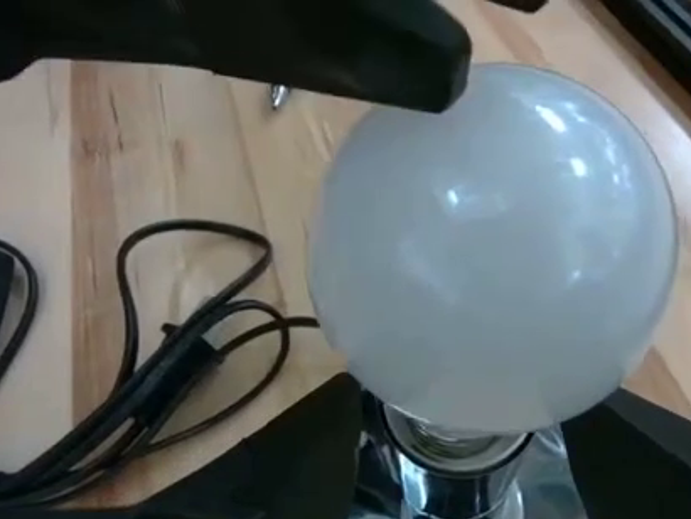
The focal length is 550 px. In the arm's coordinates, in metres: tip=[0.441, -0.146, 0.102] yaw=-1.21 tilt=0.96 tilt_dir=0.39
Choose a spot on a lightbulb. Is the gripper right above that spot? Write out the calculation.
Lightbulb: pixel (498, 243)
Going straight down, the gripper lands at: (478, 394)
Gap right in the picture ≈ 0.000 m
Gap up in the picture ≈ -0.002 m
Picture right, in the arm's axes = (cos(yaw), sin(yaw)) = (cos(-1.21), sin(-1.21)) = (0.353, -0.936)
Picture up, in the arm's axes = (-sin(yaw), cos(yaw)) = (0.936, 0.353)
Move = gap right × picture right + gap up × picture up = 0.000 × (0.353, -0.936) + (-0.002) × (0.936, 0.353) = (-0.002, -0.001) m
Target = tip + move = (0.441, -0.146) + (-0.002, -0.001) = (0.439, -0.147) m
Distance to move = √((-0.002)² + (-0.001)²) = 0.002 m
Lined up (within 0.02 m)? 0.002 < 0.02, so yes
